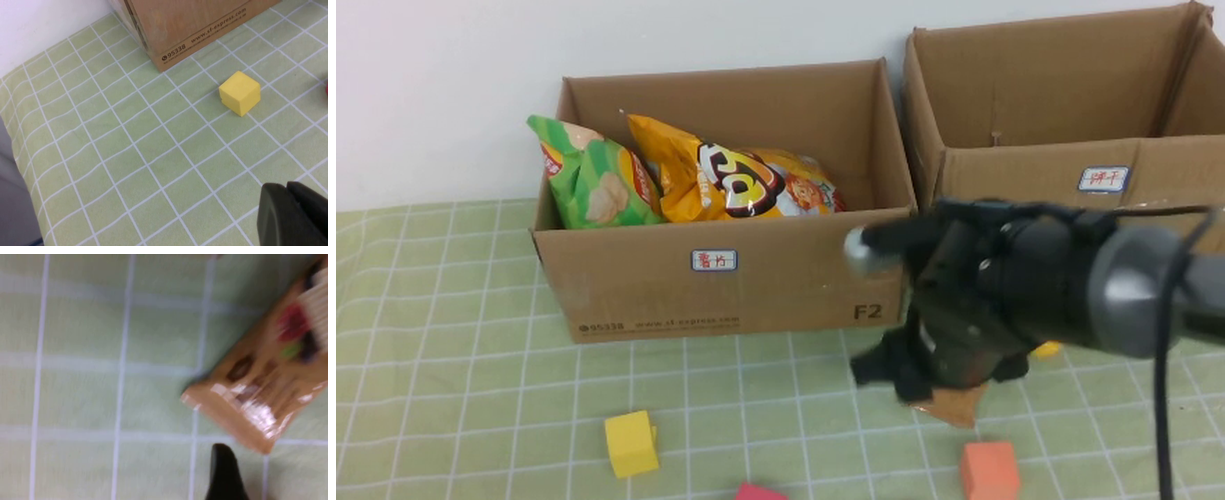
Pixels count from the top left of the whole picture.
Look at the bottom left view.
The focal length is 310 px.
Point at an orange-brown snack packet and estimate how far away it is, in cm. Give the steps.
Location: (266, 392)
Endpoints: (253, 326), (320, 391)
Size in the image = √((320 - 253)² + (391 - 326)²) = 93 px
Actual size ≈ 5.6 cm
Distance = focal length × actual size / size in the image = 310 × 5.6 / 93 = 18.7 cm
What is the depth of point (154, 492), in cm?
19.4
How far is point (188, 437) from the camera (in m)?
0.20
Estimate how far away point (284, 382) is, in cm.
18.4
